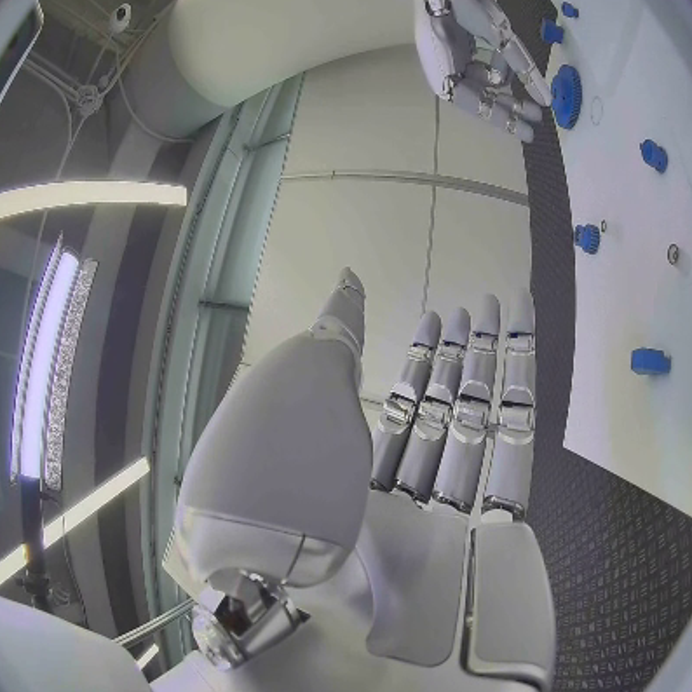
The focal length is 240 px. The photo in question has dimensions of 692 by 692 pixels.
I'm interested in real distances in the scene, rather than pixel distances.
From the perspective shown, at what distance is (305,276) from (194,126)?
1.897 m

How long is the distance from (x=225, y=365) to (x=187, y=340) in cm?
47.1

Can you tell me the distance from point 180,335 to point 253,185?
1206 millimetres

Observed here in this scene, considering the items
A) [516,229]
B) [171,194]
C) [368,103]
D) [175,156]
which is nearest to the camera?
[516,229]

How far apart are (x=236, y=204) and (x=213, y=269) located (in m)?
0.504

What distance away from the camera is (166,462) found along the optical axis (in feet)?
5.381

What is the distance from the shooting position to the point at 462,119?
0.990 meters

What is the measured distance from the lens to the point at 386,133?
1.119 m

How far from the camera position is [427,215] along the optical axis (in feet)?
3.383

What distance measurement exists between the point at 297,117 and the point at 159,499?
8.921 feet

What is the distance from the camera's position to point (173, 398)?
5.554 ft

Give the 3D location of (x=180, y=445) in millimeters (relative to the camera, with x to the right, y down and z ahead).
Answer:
(-1501, 711, 1756)

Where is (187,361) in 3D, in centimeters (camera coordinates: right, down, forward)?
(-137.9, 10.1, 178.3)

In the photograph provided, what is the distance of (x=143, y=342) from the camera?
1.697 metres

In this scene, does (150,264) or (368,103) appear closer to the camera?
(368,103)

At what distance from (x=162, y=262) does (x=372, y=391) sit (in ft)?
6.600

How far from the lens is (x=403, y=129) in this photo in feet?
3.576

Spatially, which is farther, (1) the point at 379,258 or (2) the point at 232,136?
(2) the point at 232,136

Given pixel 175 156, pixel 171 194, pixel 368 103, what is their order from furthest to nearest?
pixel 175 156 > pixel 171 194 > pixel 368 103

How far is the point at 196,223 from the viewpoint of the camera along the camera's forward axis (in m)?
1.744

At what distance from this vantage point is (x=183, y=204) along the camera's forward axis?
164.4cm

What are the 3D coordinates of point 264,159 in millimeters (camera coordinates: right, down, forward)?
(-722, -1334, 1792)

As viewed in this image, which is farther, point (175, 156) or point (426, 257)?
point (175, 156)
